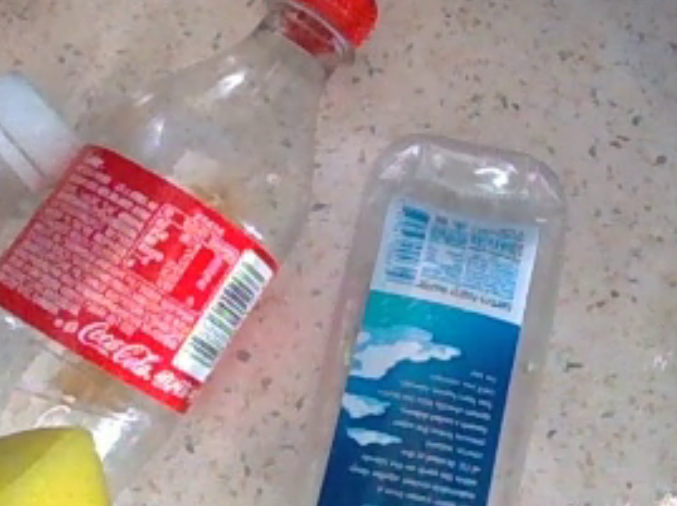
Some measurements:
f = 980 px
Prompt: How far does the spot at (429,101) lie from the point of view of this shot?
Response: 0.32 metres

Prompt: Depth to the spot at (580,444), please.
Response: 0.30 metres

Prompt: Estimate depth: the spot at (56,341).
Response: 0.24 metres

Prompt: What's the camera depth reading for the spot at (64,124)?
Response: 0.27 metres

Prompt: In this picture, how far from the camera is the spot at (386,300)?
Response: 0.26 metres

